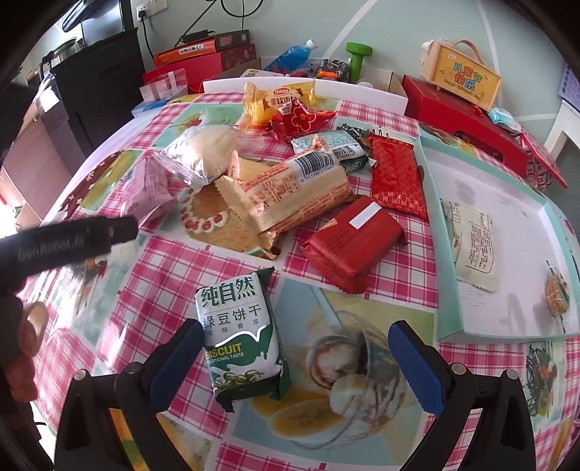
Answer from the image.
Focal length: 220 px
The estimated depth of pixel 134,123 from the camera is 32.8 cm.
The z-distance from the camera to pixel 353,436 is 9.9 cm.
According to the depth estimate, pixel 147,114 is 35.2 cm from the camera.
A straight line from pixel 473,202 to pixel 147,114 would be 62.8 cm long.
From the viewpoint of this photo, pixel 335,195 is 16.6 cm away.
